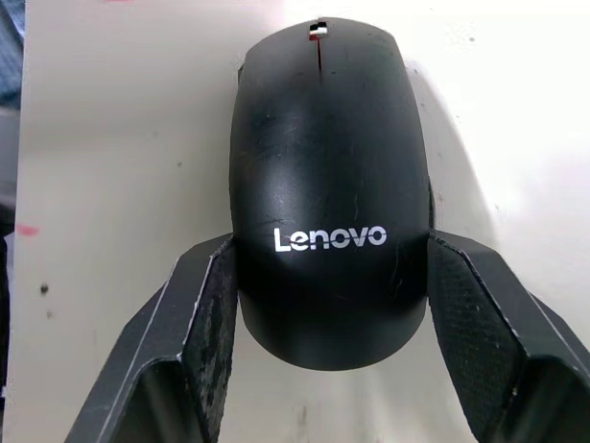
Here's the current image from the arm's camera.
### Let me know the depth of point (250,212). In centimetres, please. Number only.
9.3

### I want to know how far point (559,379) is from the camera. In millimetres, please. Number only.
55

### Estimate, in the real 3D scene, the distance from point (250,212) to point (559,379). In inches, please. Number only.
2.7

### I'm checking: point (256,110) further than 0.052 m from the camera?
yes

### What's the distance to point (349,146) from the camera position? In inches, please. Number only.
3.6

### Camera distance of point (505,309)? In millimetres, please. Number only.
61

